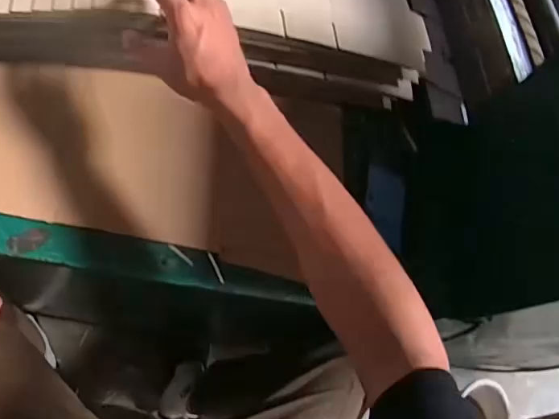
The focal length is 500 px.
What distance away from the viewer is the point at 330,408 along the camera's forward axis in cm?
69.0

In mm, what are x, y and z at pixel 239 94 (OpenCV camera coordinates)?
(-31, -98, 416)

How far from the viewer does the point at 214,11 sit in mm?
424

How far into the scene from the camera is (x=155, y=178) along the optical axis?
579 mm

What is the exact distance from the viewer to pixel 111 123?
0.582 metres

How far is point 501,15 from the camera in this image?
0.680 meters

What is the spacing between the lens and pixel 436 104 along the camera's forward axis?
0.739m

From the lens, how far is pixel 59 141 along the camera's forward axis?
553 mm

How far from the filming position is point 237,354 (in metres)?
1.178

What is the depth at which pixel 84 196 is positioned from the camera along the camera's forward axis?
544 millimetres
